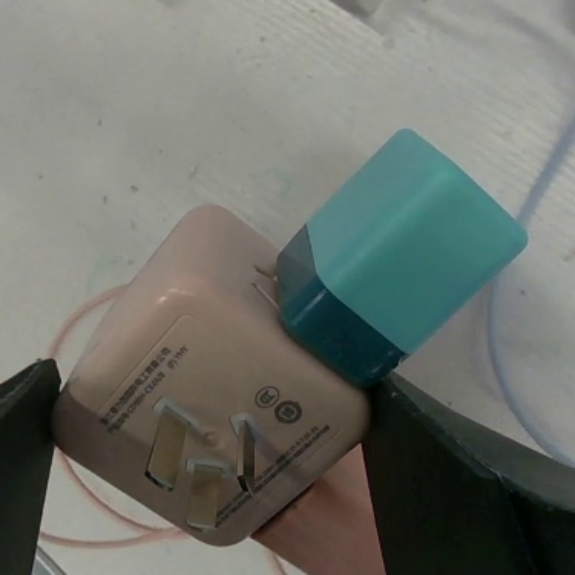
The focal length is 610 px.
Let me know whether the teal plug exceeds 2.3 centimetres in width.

yes

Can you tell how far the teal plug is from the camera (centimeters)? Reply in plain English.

The depth of the teal plug is 11.6 centimetres.

